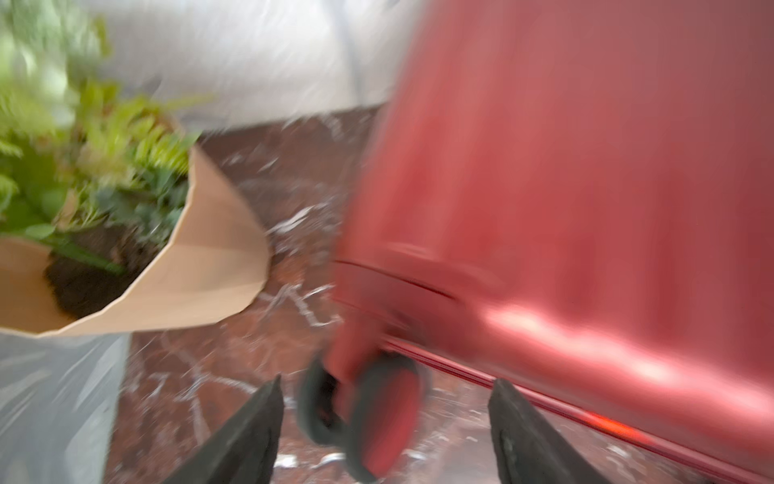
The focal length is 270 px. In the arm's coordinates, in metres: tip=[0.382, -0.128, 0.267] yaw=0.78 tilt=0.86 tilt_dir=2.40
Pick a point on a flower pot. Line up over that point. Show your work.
Flower pot: pixel (202, 279)
Spot straight below the gripper: (398, 371)
Error right in the image ≈ -0.177 m
Error up in the image ≈ 0.077 m
Image right, in the arm's axes = (cos(yaw), sin(yaw)) = (cos(0.78), sin(0.78)) = (0.711, 0.703)
Image up, in the arm's axes = (-sin(yaw), cos(yaw)) = (-0.703, 0.711)
Move = error right × image right + error up × image up = -0.177 × (0.711, 0.703) + 0.077 × (-0.703, 0.711) = (-0.180, -0.070) m
Goal = tip + move = (0.382, -0.128) + (-0.180, -0.070) = (0.202, -0.198) m
Length of the move = √((-0.180)² + (-0.070)²) = 0.193 m
Already lined up (within 0.02 m)? 0.193 ≥ 0.02, so no
